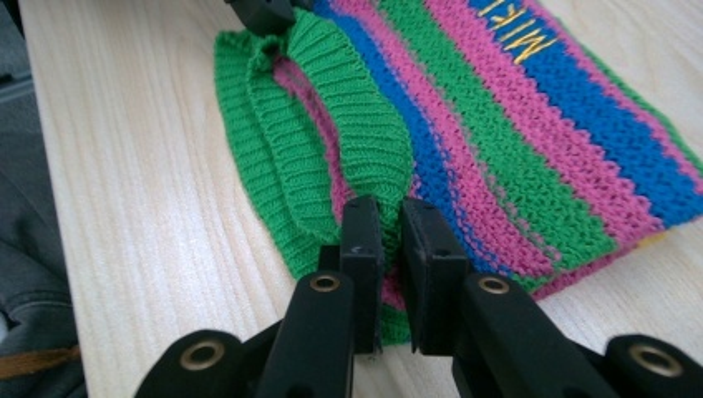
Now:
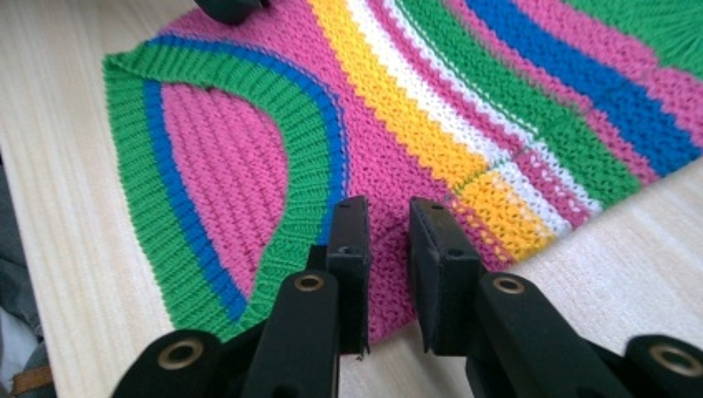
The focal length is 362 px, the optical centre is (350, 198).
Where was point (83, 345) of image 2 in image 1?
[118, 320]
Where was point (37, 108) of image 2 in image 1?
[82, 75]
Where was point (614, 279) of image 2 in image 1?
[662, 296]
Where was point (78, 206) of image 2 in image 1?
[122, 176]
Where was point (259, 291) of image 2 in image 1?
hidden
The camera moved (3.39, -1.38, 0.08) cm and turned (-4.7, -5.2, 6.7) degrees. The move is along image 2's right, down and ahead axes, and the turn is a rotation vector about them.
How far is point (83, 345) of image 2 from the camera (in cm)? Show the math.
Match in image 1: (118, 320)
Lens distortion: small
With the camera's turn undone = (118, 320) rotated by (4.7, 5.2, -6.7) degrees = (180, 305)
Parallax in x = 180 - 83 = 97 px
Pixels from centre = 180 - 350 = -170 px
Depth = (focal length * move right - pixels from centre * move ahead) / parallax = (362 * 3.39 - (-170) * 0.08) / 97 = (1227.18 - (-13.6)) / 97 = 1240.78 / 97 = 12.8 cm
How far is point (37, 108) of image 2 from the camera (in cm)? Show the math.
Match in image 1: (82, 75)
Lens distortion: small
With the camera's turn undone = (82, 75) rotated by (4.7, 5.2, -6.7) degrees = (110, 79)
Parallax in x = 110 - 37 = 73 px
Pixels from centre = 110 - 350 = -240 px
Depth = (focal length * move right - pixels from centre * move ahead) / parallax = (362 * 3.39 - (-240) * 0.08) / 73 = (1227.18 - (-19.2)) / 73 = 1246.38 / 73 = 17.1 cm
